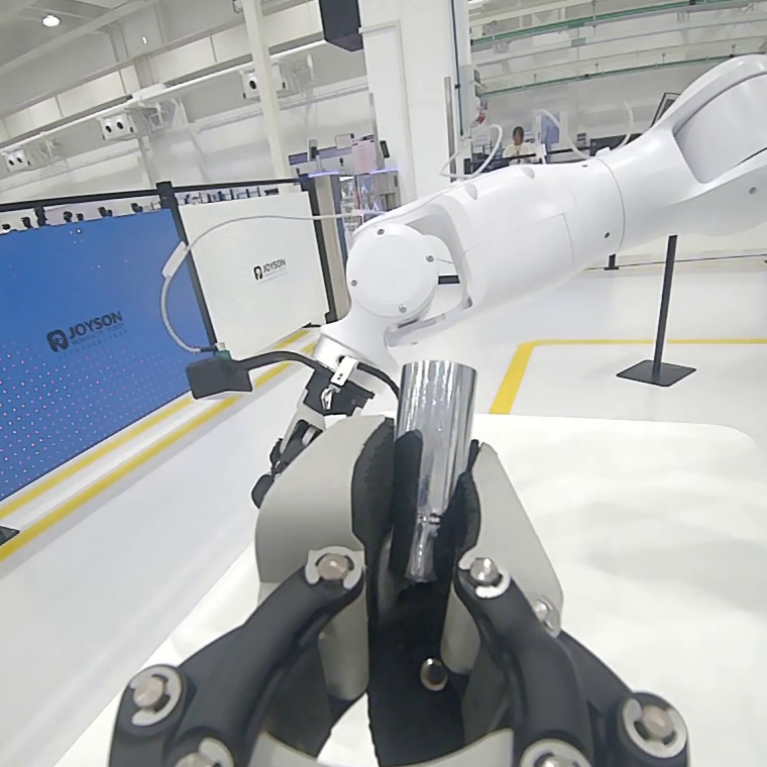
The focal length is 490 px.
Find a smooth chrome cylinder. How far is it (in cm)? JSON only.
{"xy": [435, 405], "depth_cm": 12.0}
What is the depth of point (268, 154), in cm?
535.3
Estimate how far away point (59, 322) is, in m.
2.049
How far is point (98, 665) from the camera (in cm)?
125.3
